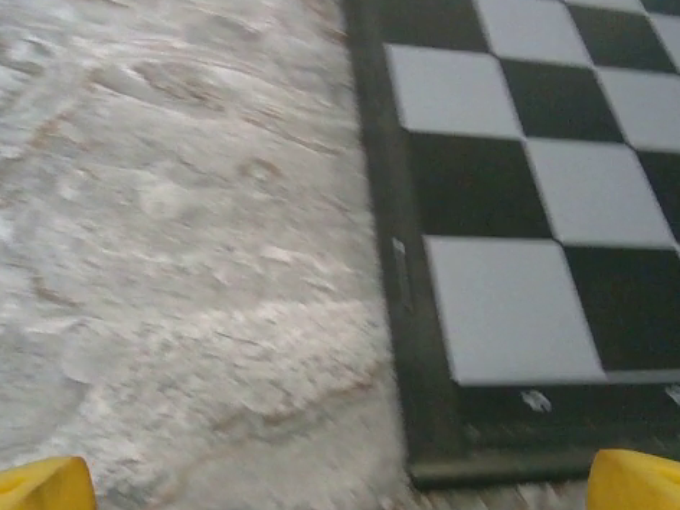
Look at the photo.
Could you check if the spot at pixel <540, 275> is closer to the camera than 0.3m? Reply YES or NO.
YES.
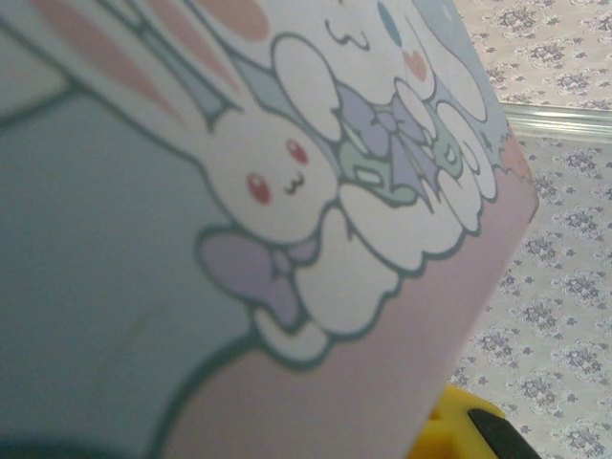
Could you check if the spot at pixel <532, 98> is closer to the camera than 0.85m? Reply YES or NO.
YES.
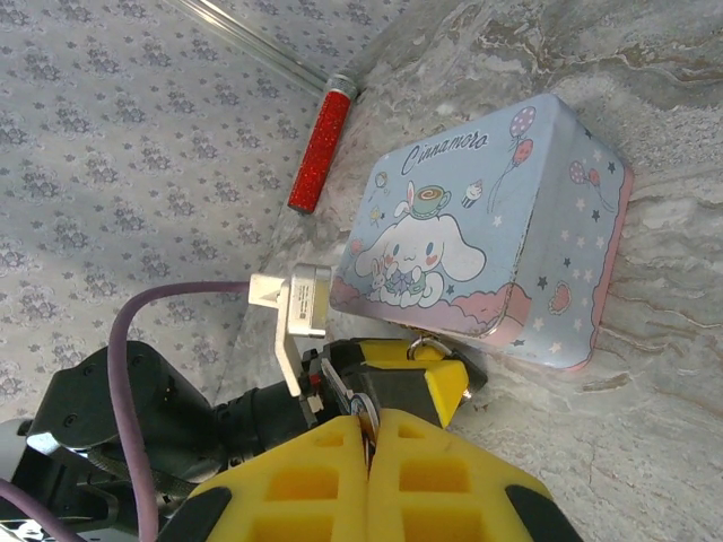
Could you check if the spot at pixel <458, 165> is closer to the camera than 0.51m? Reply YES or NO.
YES.
